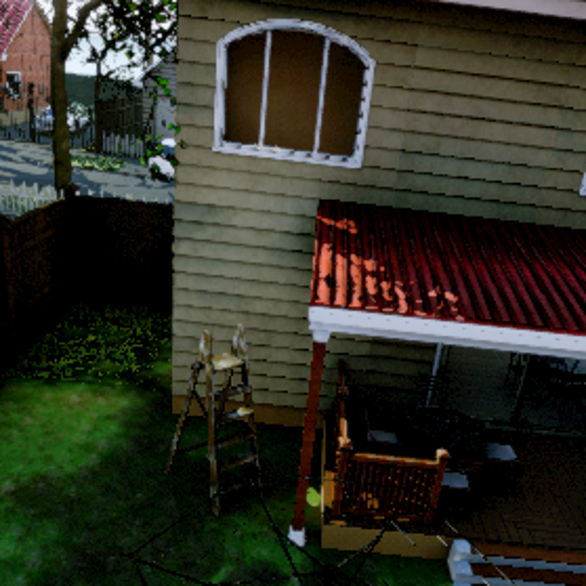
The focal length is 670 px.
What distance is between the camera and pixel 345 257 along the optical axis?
308 inches

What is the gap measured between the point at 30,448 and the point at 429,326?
6037 mm

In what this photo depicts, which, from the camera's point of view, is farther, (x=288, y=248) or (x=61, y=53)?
(x=61, y=53)

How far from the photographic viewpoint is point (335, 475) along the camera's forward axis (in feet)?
27.8

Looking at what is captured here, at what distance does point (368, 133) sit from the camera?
9351 millimetres

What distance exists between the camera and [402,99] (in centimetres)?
920

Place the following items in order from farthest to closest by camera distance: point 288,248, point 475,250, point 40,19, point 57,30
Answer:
point 40,19 > point 57,30 > point 288,248 > point 475,250

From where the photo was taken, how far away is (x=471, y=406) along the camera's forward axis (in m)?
11.2

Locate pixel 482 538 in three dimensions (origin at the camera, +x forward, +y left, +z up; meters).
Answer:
(7.70, -2.30, -2.99)

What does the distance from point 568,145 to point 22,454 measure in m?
8.51

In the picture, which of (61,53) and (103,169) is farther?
(103,169)

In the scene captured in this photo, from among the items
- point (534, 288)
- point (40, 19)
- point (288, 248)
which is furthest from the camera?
point (40, 19)

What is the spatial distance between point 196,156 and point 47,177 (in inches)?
881

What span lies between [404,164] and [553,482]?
4874 mm

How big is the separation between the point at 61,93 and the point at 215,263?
15720 millimetres

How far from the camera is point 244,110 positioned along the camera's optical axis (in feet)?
40.4

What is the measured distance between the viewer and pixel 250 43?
472 inches

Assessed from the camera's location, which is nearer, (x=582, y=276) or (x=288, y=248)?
(x=582, y=276)

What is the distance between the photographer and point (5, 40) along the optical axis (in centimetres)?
4130

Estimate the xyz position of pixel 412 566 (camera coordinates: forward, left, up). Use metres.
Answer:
(7.66, -1.45, -3.31)

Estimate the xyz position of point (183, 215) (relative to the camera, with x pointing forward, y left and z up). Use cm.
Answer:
(979, 151, 101)

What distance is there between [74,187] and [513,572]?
11128mm

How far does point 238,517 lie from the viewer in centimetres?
828
